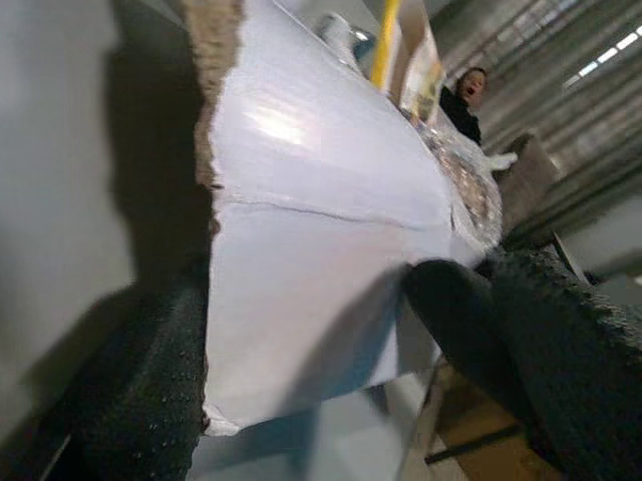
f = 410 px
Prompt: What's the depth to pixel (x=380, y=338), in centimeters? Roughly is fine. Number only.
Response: 11

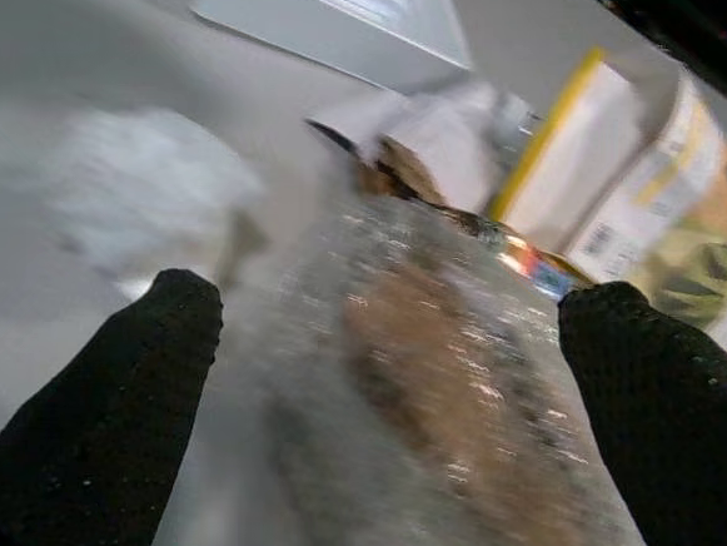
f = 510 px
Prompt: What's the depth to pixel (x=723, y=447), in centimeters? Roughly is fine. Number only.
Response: 6

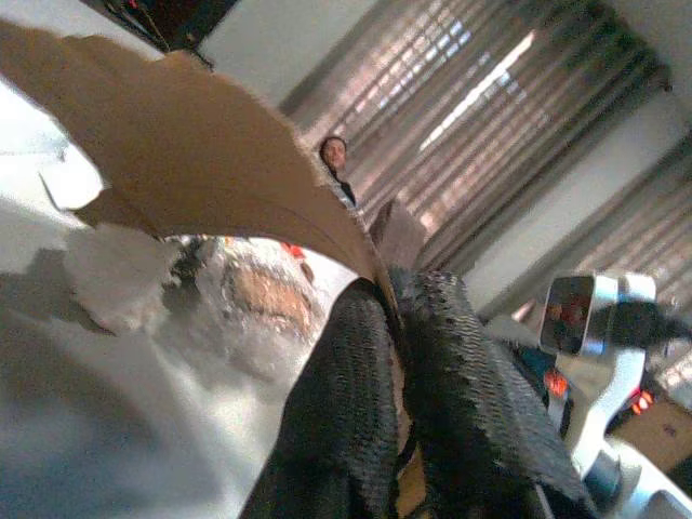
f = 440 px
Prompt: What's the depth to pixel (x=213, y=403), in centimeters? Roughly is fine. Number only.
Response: 23

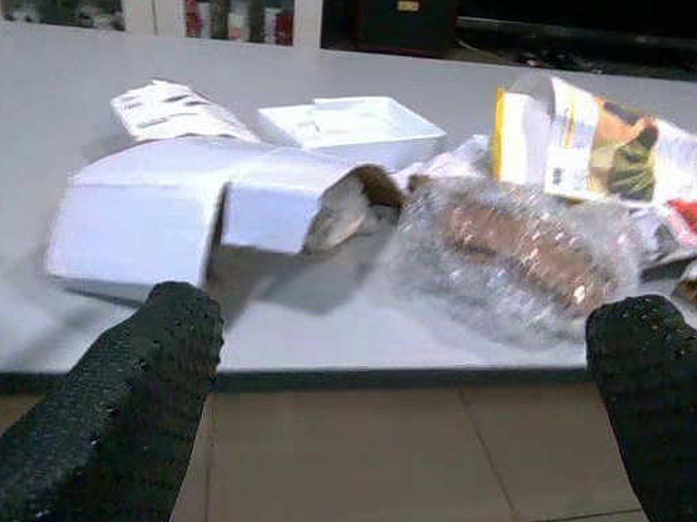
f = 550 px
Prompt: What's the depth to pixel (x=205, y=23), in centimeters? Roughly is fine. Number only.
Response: 116

